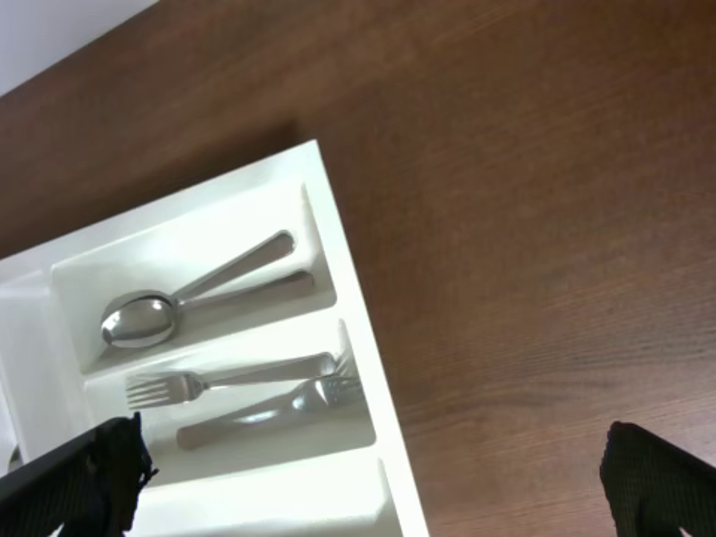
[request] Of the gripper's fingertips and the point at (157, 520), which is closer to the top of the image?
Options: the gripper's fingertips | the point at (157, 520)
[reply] the gripper's fingertips
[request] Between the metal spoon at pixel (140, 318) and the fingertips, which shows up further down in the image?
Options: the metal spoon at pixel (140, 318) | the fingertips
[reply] the fingertips
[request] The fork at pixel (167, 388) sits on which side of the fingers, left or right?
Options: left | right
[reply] left
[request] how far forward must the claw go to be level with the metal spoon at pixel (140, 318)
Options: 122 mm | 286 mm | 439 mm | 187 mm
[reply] 286 mm
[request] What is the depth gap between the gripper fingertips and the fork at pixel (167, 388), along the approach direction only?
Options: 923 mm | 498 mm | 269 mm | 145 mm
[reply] 269 mm
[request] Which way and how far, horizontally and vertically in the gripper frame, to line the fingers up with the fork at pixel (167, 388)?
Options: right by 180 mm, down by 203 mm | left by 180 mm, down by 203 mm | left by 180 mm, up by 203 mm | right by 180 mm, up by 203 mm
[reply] left by 180 mm, down by 203 mm
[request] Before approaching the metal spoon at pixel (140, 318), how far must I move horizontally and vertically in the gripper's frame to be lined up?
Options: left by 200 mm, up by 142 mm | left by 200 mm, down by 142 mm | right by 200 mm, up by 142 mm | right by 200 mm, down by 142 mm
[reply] left by 200 mm, down by 142 mm
